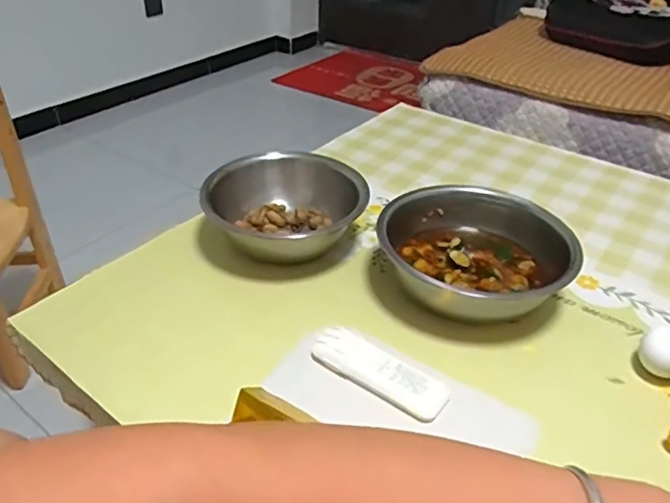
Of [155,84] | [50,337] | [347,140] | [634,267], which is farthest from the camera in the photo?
[155,84]

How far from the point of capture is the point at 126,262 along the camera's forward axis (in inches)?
24.48

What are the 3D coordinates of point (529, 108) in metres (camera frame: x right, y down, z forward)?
(0.461, -0.339, 1.368)

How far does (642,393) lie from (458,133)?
0.558m

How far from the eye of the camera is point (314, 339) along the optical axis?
536 mm

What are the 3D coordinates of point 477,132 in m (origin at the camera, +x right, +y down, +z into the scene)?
(0.244, -0.204, 0.979)

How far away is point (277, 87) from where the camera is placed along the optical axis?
2672mm

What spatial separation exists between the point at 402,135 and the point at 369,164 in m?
0.142

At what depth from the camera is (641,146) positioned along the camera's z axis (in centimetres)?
122.5

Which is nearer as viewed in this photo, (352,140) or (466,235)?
(466,235)

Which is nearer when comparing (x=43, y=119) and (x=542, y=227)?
(x=542, y=227)

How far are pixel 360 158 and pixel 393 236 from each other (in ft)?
0.771

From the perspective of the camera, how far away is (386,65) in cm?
279.2

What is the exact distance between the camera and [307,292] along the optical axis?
62.3 cm

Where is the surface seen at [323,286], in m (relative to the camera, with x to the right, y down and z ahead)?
(-0.014, 0.039, 0.625)

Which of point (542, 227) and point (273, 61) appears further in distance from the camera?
point (273, 61)

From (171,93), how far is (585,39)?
1603 millimetres

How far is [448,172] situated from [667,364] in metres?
0.415

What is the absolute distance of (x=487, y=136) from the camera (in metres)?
0.970

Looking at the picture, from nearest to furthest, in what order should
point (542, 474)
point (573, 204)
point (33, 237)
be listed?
point (542, 474), point (573, 204), point (33, 237)

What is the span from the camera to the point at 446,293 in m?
0.575

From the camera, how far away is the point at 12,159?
1093 millimetres

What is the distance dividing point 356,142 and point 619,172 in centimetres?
39.9
